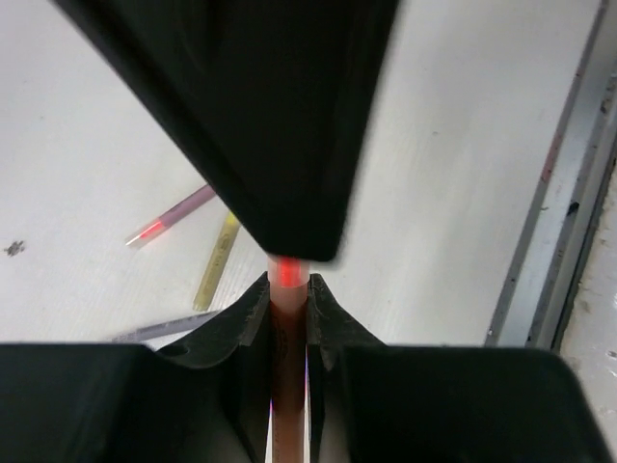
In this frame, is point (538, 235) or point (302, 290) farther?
point (538, 235)

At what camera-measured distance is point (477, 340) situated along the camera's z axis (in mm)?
294

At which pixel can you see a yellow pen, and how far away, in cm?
(218, 259), 33.5 cm

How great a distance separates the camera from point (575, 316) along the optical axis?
0.940ft

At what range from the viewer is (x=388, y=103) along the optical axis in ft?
1.11

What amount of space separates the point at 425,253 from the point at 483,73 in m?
0.17

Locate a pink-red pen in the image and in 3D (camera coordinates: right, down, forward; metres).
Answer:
[286, 274], at (-0.005, 0.010, 0.104)

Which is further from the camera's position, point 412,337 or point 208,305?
point 208,305

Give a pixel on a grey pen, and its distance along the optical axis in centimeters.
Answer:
[160, 330], 32.9 centimeters

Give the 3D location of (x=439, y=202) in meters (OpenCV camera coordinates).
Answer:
(0.113, -0.030, 0.317)

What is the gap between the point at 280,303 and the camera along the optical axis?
0.11 m

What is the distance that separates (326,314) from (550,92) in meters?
0.33

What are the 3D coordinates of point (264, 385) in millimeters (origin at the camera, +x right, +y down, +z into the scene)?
(-11, 41, 105)

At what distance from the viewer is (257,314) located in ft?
0.33

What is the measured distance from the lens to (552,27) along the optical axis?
0.33 meters

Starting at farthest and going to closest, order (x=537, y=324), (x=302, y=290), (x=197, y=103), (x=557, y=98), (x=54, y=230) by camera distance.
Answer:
(x=54, y=230) > (x=557, y=98) > (x=537, y=324) > (x=302, y=290) > (x=197, y=103)

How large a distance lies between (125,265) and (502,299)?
0.33 meters

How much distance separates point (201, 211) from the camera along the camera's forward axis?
34.7cm

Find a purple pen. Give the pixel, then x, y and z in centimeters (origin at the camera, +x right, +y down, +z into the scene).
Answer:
(173, 214), at (-12.2, -2.1, 34.9)

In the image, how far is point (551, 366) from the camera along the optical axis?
3.3cm

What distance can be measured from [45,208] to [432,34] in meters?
0.41
